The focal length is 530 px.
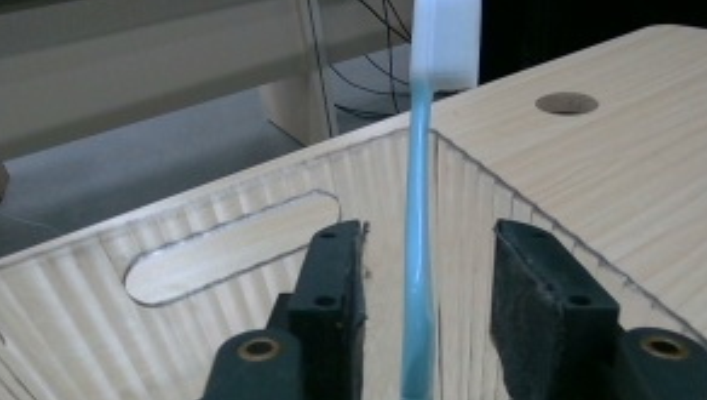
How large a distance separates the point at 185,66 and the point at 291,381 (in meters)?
1.586

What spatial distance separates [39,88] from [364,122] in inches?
40.46

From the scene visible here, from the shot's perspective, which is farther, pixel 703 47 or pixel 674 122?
pixel 703 47

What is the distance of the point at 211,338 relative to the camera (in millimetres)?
136

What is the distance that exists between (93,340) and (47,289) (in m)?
0.016

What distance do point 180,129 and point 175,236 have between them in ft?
7.723

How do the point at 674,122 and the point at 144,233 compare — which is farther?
the point at 674,122

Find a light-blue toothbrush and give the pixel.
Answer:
(415, 299)

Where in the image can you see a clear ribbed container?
[56,323]

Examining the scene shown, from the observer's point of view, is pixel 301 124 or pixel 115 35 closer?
pixel 115 35

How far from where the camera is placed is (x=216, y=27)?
4.960 ft

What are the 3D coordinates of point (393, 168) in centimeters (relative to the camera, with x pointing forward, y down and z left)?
(13.9, -0.8, -1.1)

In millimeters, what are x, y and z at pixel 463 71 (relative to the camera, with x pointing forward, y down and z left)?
(126, -31, -27)

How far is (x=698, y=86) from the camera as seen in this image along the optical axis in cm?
41.9

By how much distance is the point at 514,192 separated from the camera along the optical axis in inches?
3.68

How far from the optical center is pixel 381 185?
13.9 centimetres

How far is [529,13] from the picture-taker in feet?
4.540

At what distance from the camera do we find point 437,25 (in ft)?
0.419

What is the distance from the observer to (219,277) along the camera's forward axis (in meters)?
0.131
